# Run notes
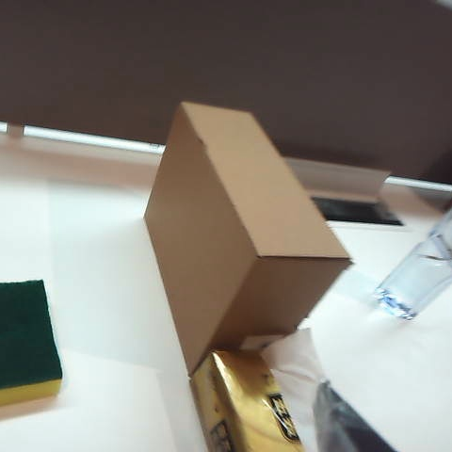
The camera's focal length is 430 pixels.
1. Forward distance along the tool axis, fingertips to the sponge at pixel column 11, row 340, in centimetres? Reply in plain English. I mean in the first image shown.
Looking down the gripper's axis, the fingertips are behind the sponge at pixel column 11, row 340 by 20.0 cm.
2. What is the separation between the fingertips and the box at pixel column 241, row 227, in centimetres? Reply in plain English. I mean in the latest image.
Measured from the fingertips, the box at pixel column 241, row 227 is 25.1 cm away.
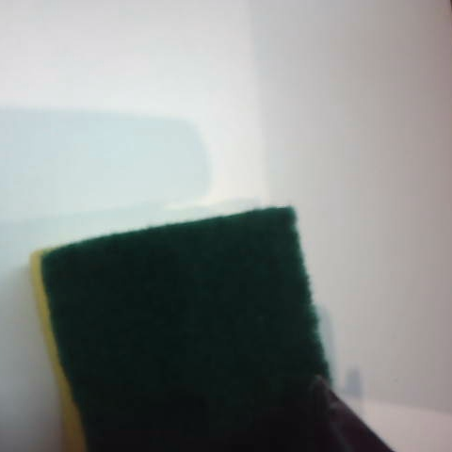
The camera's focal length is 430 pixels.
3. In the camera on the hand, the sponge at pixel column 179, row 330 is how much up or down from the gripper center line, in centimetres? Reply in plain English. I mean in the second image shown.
In the eye-in-hand camera, the up/down gap between the gripper's aim and the sponge at pixel column 179, row 330 is 1.0 cm up.
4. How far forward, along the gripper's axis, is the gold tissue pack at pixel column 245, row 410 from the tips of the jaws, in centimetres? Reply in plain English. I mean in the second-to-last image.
Looking down the gripper's axis, the fingertips are behind the gold tissue pack at pixel column 245, row 410 by 16.6 cm.
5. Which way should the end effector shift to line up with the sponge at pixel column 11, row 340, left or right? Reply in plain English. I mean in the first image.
Relative to the end effector, the sponge at pixel column 11, row 340 falls on the left.
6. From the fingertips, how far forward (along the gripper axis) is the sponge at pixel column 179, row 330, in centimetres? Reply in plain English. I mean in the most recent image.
The along-axis distance from the fingertips to the sponge at pixel column 179, row 330 works out to 1.1 cm.
